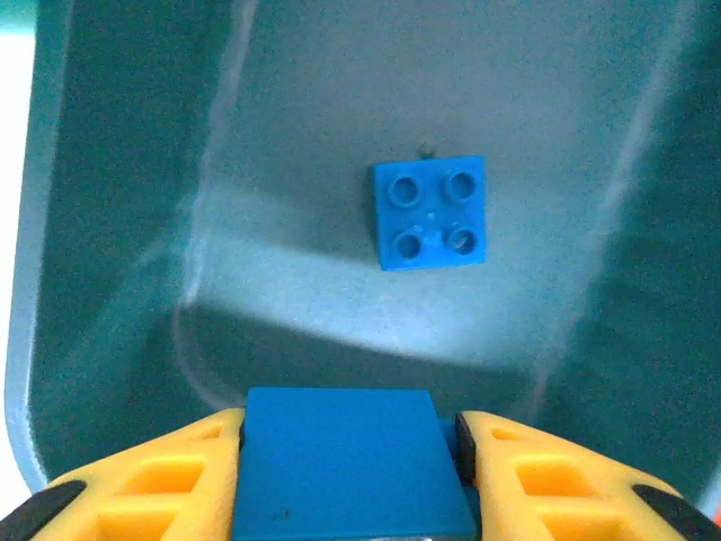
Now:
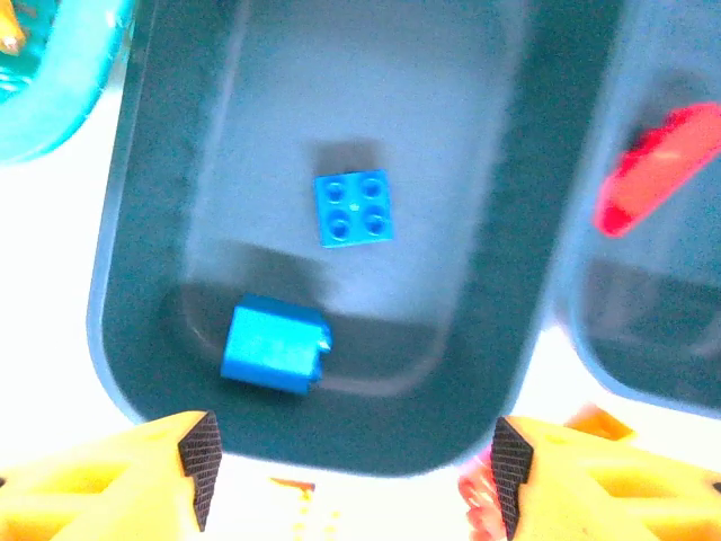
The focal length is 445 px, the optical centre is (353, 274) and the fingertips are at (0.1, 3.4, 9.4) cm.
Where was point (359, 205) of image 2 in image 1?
[439, 212]
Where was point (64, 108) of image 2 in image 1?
out of view
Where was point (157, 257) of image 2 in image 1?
[133, 277]
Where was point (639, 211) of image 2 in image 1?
out of view
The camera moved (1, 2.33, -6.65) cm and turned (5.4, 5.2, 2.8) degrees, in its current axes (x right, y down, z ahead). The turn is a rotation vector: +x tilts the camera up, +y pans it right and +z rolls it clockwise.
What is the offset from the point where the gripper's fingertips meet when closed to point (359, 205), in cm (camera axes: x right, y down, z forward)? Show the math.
Same point in image 1: (439, 212)
Lens distortion: small
Without the rotation = (439, 212) rotated by (-5.4, -5.2, -2.8) degrees = (395, 252)
Shift in y = 252 - 205 = 47 px
Pixels from centre = 252 - 274 = -22 px
Depth = (focal length × move down - pixels from centre × move ahead) / shift = (445 × 2.33 - (-22) × (-6.65)) / 47 = (1036.85 - 146.3) / 47 = 890.55 / 47 = 18.9 cm
Right of the camera = (x - centre x) × depth / focal length = (359 - 353) × 18.9 / 445 = 0.3 cm
Down from the camera = (y - centre y) × depth / focal length = (205 - 274) × 18.9 / 445 = -2.9 cm
Offset = (right, down, depth) - fingertips = (0.3, -2.9, 18.9) - (0.1, 3.4, 9.4) = (0.2, -6.3, 9.5) cm
Between the fingers? no
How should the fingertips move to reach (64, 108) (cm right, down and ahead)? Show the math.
Same point in image 1: out of view, so can't triangulate
Depth by eye ≈ 11.2 cm
Right of the camera = (x - centre x) × depth / focal length = (64 - 353) × 11.2 / 445 = -7.3 cm
Down from the camera = (y - centre y) × depth / focal length = (108 - 274) × 11.2 / 445 = -4.2 cm
Offset = (right, down, depth) - fingertips = (-7.3, -4.2, 11.2) - (0.1, 3.4, 9.4) = (-7.4, -7.6, 1.8) cm
Between the fingers? no
